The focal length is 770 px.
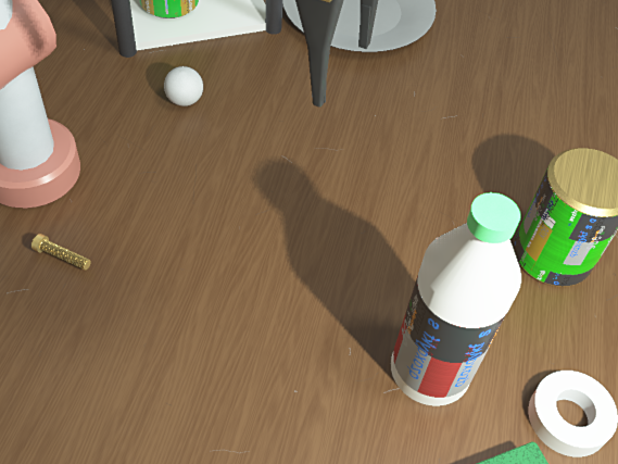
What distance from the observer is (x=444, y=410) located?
0.620 meters

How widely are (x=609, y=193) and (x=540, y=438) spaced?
0.203m

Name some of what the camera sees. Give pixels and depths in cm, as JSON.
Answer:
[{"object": "bottle", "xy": [457, 303], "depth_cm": 50.7}, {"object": "bolt", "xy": [59, 251], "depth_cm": 67.2}, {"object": "can", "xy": [574, 215], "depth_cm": 62.3}]

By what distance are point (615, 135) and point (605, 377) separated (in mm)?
296

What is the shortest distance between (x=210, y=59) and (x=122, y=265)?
28.4 centimetres

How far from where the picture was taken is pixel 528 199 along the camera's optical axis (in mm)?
761

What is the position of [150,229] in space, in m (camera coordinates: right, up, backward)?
(-0.145, 0.002, -0.708)

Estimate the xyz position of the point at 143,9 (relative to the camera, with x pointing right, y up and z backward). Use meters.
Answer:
(-0.186, 0.251, -0.873)

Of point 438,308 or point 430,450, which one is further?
point 430,450

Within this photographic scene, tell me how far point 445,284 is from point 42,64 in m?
0.539

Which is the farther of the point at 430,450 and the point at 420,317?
the point at 430,450

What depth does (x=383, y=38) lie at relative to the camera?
879mm

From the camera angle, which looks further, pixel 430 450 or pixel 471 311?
pixel 430 450

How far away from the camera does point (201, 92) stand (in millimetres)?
794

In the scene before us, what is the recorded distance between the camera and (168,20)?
2.866 feet

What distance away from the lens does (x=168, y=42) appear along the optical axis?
860mm

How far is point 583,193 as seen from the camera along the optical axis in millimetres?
622

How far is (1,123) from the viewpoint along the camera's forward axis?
648mm
